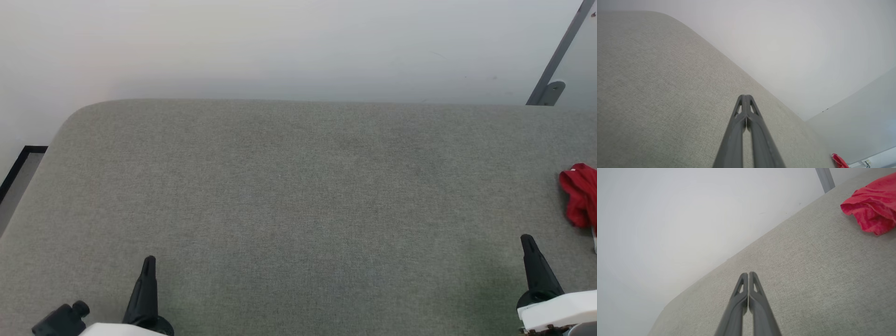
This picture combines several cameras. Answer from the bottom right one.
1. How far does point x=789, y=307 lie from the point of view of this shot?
approximately 0.191 m
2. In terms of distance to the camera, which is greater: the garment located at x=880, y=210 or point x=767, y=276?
point x=767, y=276
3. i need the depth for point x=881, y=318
approximately 0.122 m
